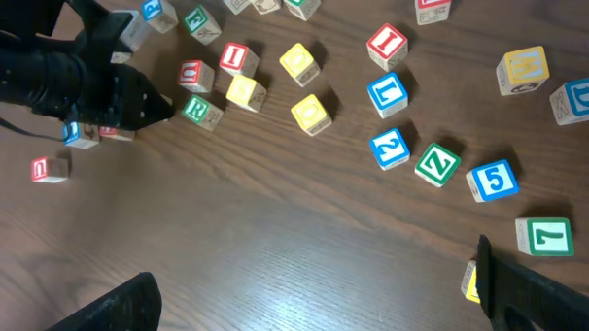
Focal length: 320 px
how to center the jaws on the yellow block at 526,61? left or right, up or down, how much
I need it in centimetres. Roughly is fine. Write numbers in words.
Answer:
right: nineteen centimetres, up: five centimetres
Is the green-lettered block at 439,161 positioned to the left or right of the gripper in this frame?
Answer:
right
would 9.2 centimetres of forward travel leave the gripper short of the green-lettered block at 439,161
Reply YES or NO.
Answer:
YES
